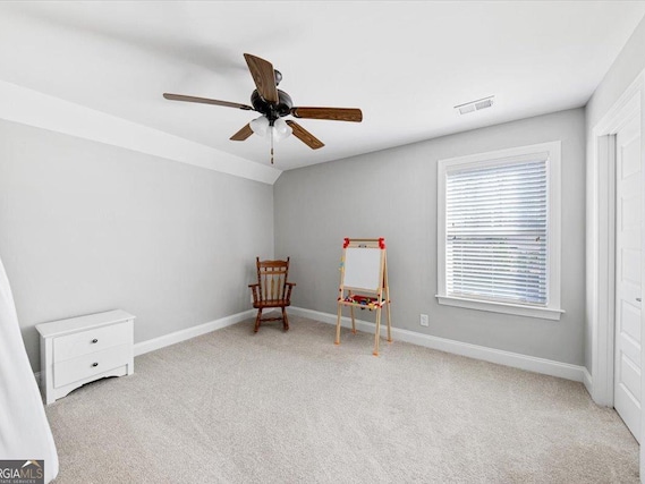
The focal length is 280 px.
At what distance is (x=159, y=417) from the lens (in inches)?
78.4

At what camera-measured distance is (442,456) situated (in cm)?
157

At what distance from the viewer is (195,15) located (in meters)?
1.44

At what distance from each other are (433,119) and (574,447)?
263cm

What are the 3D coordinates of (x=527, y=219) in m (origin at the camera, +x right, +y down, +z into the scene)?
(1.95, -0.21, 2.53)

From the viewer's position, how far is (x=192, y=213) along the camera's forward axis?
3.55 m

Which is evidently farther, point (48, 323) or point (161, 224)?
point (161, 224)

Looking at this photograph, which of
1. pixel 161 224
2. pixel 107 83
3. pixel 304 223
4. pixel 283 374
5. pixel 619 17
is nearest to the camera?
pixel 619 17

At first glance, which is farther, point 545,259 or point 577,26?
point 545,259

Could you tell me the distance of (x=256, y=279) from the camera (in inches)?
172

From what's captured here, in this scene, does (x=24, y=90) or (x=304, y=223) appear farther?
(x=304, y=223)

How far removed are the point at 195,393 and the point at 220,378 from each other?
266mm

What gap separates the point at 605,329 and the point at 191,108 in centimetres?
374

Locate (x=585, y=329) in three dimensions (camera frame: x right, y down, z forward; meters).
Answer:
(2.25, 0.75, 2.25)

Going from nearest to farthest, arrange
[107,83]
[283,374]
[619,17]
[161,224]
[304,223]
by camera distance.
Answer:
[619,17]
[107,83]
[283,374]
[161,224]
[304,223]

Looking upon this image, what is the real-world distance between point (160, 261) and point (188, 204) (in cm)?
76

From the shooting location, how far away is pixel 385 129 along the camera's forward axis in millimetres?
2831

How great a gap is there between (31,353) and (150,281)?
1034 mm

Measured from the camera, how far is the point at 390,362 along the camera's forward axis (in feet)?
9.08

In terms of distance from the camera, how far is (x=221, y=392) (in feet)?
7.51

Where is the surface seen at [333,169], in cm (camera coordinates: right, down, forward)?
(18, -103, 393)

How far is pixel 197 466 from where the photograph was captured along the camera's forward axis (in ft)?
5.14

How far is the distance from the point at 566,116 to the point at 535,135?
0.25m
